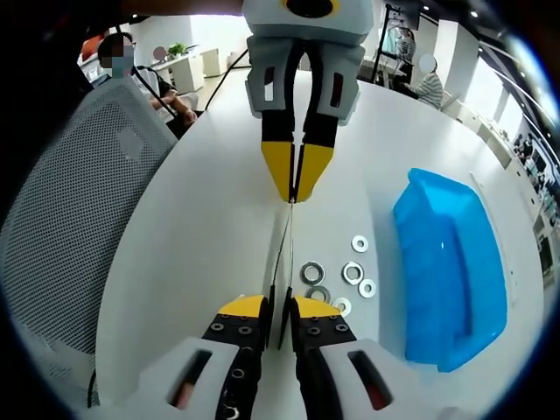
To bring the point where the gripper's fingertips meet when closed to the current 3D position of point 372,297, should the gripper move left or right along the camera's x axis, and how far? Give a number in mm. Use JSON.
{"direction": "right", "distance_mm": 68}

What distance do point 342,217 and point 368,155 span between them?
11.8cm

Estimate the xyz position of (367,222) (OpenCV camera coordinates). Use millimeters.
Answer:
(81, 8, 162)

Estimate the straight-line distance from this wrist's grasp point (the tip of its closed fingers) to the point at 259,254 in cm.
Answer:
4.1

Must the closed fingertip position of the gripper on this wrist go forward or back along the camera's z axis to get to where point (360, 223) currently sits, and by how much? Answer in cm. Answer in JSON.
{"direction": "forward", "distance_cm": 3.6}

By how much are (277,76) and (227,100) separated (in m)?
0.291

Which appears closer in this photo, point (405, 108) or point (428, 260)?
point (428, 260)

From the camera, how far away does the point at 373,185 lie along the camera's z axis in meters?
0.189

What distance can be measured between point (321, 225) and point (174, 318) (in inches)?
5.75

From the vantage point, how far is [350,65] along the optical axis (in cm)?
9.0

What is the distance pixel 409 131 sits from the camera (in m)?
0.284

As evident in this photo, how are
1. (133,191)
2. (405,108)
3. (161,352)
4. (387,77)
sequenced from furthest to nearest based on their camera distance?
(387,77)
(405,108)
(133,191)
(161,352)

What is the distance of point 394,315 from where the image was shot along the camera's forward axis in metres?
0.112

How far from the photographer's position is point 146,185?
0.203 m

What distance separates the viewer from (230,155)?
0.697 feet

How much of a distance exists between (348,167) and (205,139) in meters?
0.199

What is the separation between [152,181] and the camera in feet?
0.619

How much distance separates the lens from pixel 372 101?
0.357m

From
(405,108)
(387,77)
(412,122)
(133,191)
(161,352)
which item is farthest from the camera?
(387,77)

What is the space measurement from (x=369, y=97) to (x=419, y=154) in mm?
250

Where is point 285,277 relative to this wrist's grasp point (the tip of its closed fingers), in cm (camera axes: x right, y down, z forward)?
(-0.1, -1.4, 0.8)

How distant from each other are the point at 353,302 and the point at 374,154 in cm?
19.7

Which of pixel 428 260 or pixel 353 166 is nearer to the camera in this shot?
pixel 428 260

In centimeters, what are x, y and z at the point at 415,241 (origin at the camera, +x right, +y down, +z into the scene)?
(11.1, 2.3, 12.3)

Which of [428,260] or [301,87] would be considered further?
[301,87]

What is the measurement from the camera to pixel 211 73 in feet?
9.172

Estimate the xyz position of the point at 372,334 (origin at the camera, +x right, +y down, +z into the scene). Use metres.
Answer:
(0.069, 0.091, 0.105)
